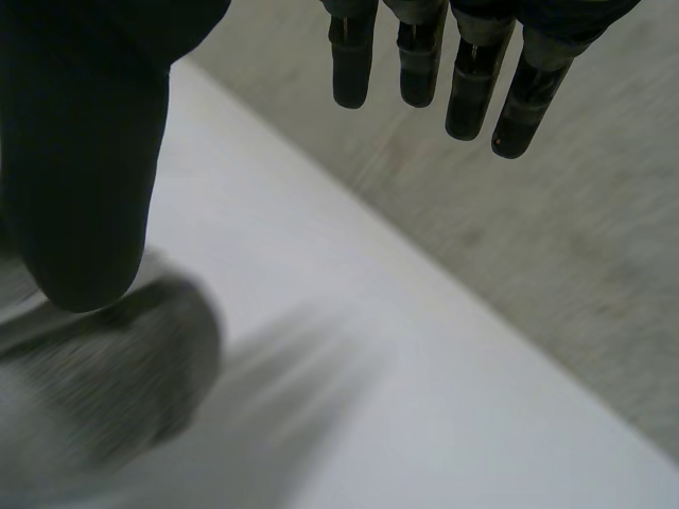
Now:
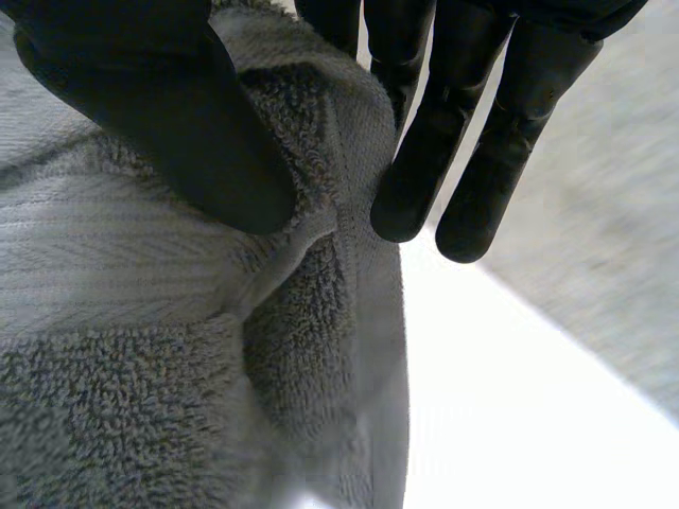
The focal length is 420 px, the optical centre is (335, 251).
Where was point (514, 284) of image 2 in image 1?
[520, 323]
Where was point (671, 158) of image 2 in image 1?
[673, 213]
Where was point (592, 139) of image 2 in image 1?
[597, 191]
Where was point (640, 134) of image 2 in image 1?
[643, 188]
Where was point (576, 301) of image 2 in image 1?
[580, 343]
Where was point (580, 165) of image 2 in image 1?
[586, 215]
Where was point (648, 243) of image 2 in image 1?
[650, 292]
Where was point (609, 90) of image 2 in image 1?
[614, 146]
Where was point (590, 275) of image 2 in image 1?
[593, 318]
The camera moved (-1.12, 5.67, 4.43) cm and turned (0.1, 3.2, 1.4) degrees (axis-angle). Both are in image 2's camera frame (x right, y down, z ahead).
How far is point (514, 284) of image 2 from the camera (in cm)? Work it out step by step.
In image 1: (520, 323)
Lens distortion: small
Corrected for the turn = (520, 323) rotated by (-0.1, -3.2, -1.4) degrees = (494, 318)
Shift in y = 318 - 284 = 34 px
Pixels from centre = 318 - 251 = 67 px
Depth = (focal length * move down - pixels from centre * move ahead) / shift = (420 * 5.67 - 67 * 4.43) / 34 = (2381.4 - 296.81) / 34 = 2084.59 / 34 = 61.3 cm
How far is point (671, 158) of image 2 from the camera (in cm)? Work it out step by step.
In image 1: (673, 213)
Lens distortion: small
Corrected for the turn = (673, 213) rotated by (-0.1, -3.2, -1.4) degrees = (635, 208)
Shift in y = 208 - 158 = 50 px
Pixels from centre = 208 - 251 = -43 px
Depth = (focal length * move down - pixels from centre * move ahead) / shift = (420 * 5.67 - (-43) * 4.43) / 50 = (2381.4 - (-190.49)) / 50 = 2571.89 / 50 = 51.4 cm
